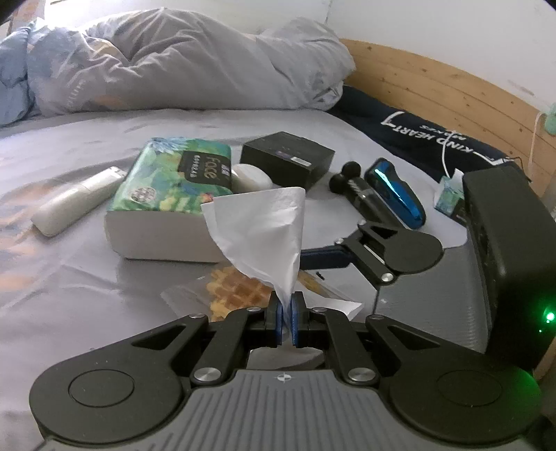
The camera's distance to the surface at (138, 121) is greater than its distance to the surface at (275, 277) by 11.7 inches.
From the lens, the surface at (406, 71) is about 35.1 inches away.
The surface at (324, 135) sits 24.6 inches from the camera.
Looking at the surface at (471, 116) and the surface at (426, 99), the one further back is the surface at (426, 99).
Relative to the camera, the surface at (414, 227) sits at a depth of 13.5 inches.
The surface at (471, 116) and the surface at (426, 99) sit about 8.4 inches from each other.
